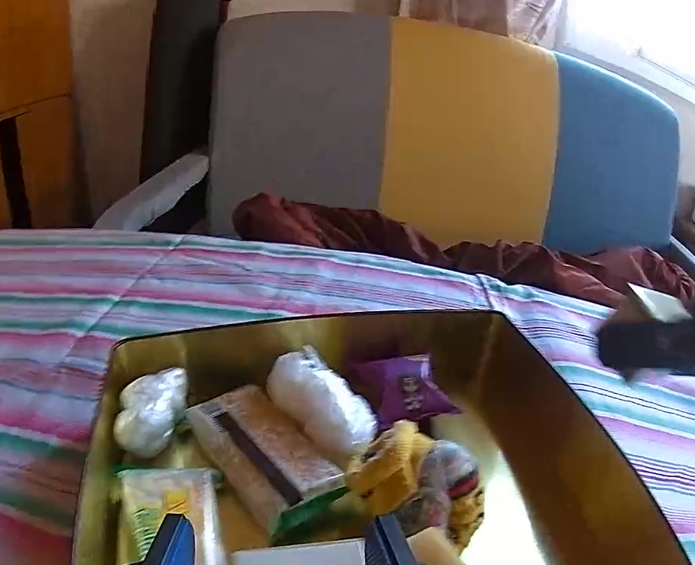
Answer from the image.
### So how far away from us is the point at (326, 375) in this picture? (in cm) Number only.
27.4

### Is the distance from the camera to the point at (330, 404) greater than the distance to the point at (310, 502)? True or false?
true

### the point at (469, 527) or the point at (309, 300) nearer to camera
point at (469, 527)

